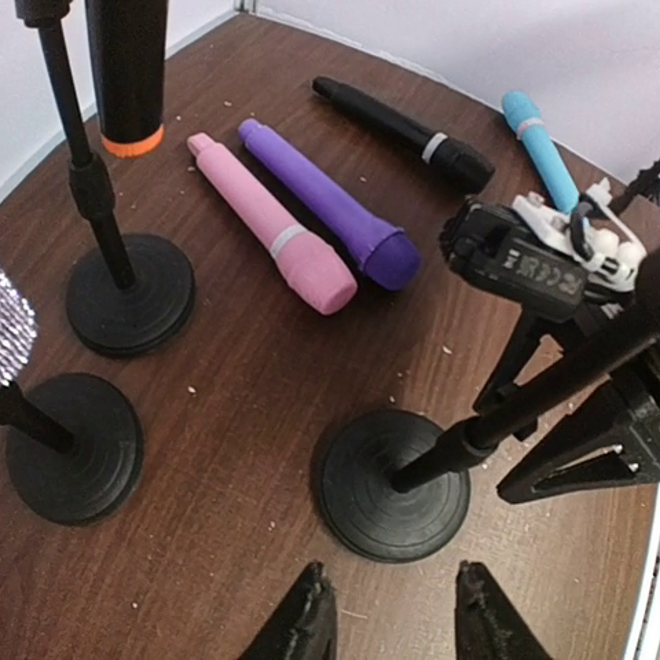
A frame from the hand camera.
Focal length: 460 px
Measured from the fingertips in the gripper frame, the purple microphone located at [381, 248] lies 1.2 centimetres to the left, 0.7 centimetres up and 29.8 centimetres forward.
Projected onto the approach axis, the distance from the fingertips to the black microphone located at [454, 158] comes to 42.1 centimetres.
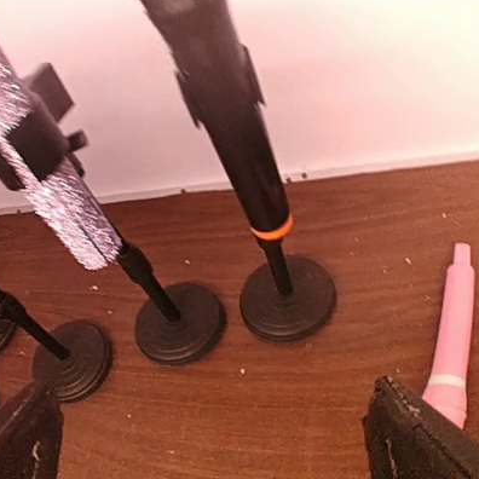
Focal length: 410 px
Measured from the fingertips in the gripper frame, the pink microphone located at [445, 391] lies 20.4 centimetres to the right, 18.6 centimetres down and 12.4 centimetres forward.
